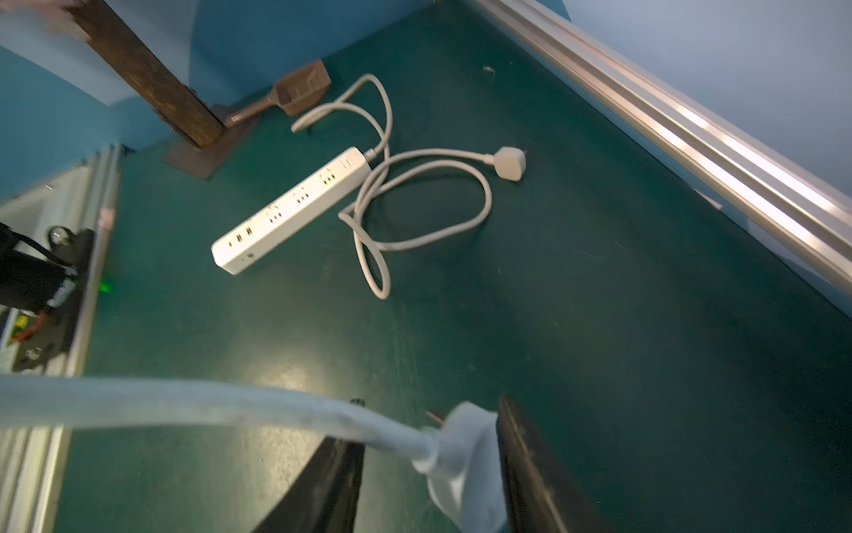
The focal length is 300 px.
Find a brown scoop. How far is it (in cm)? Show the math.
Position in the image: (299, 92)
Edges: (233, 126), (329, 75)
Span in pixels = √((329 − 233)² + (126 − 75)²) = 109 px
Real span ≈ 20.0 cm
Depth = focal length × real span / span in pixels = 300 × 20.0 / 109 = 55.0 cm
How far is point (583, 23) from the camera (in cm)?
37.2
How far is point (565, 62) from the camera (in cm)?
34.8
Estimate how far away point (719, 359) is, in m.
0.249
